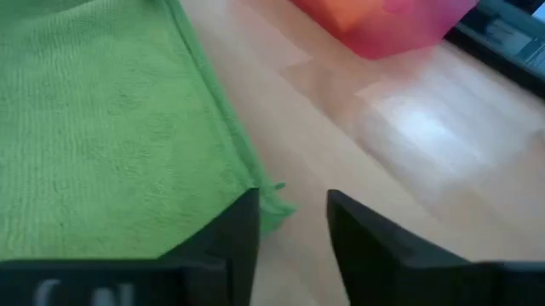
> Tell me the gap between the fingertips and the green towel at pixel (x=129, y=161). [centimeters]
The gap is 8.3 cm.
